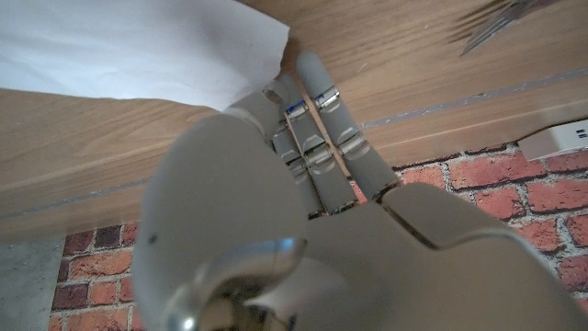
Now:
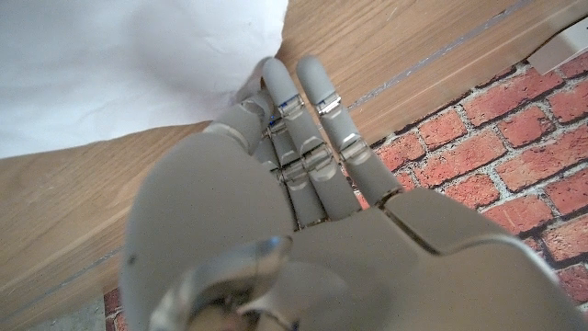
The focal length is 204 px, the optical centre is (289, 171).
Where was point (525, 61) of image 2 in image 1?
[516, 143]
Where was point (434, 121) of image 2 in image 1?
[418, 172]
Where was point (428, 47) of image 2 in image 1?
[407, 104]
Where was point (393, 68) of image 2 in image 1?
[371, 113]
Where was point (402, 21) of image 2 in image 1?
[377, 76]
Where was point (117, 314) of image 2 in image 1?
[74, 258]
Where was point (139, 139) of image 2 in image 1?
[108, 105]
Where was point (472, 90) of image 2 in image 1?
[461, 154]
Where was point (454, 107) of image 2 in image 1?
[440, 164]
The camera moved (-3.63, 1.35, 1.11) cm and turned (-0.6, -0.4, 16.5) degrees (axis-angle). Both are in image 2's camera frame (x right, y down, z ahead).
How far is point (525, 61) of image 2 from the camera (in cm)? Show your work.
In image 1: (516, 143)
Lens distortion: small, but non-square pixels can throw off triangulation
Estimated depth: about 43.5 cm
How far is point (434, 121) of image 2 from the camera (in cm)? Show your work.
In image 1: (418, 172)
Lens distortion: small
Corrected for the turn = (418, 172) rotated by (0.6, 0.4, -16.5) degrees = (415, 133)
Shift in x = 415 - 434 = -19 px
Pixels from centre = 415 - 289 = 126 px
Depth = (focal length * move right - pixels from centre * move ahead) / shift = (204 * (-3.63) - 126 * 1.11) / (-19) = (-740.52 - 139.86) / (-19) = -880.38 / (-19) = 46.3 cm
